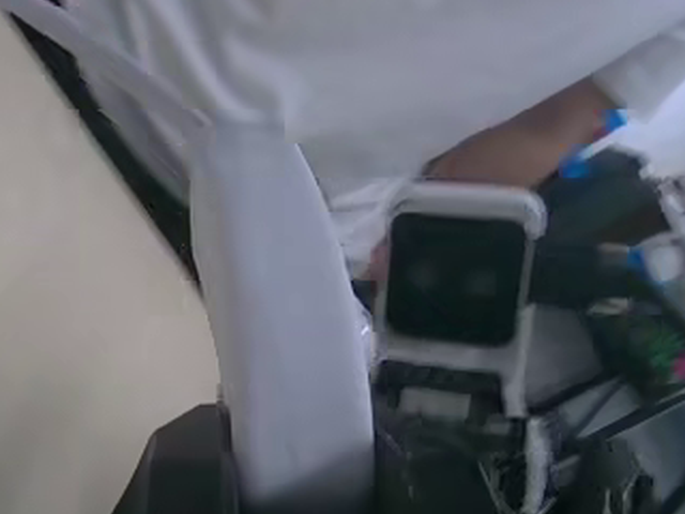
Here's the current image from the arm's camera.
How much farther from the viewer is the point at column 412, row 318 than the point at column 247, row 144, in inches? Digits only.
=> 6.3
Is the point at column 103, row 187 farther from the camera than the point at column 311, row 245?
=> yes
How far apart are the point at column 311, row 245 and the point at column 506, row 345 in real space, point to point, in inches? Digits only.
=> 6.9
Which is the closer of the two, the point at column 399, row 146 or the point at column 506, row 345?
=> point at column 506, row 345
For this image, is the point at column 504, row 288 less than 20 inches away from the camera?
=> yes
